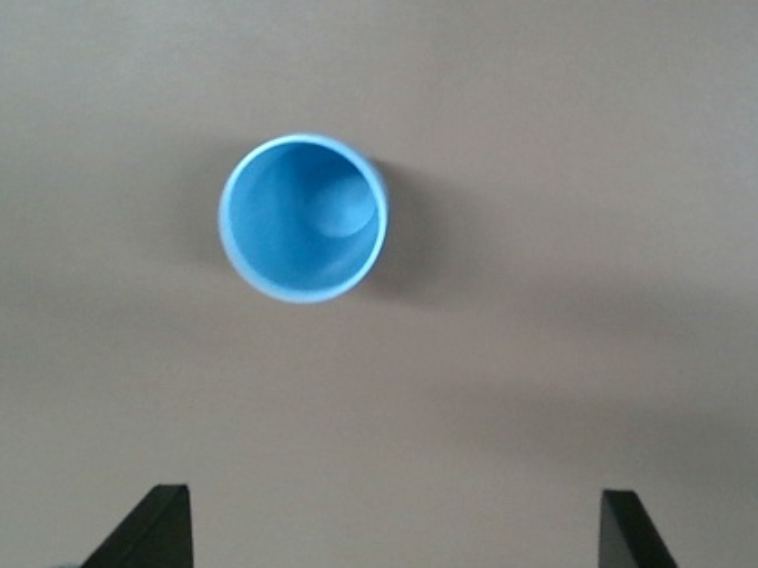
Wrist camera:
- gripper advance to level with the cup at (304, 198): 279 mm
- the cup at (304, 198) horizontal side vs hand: left
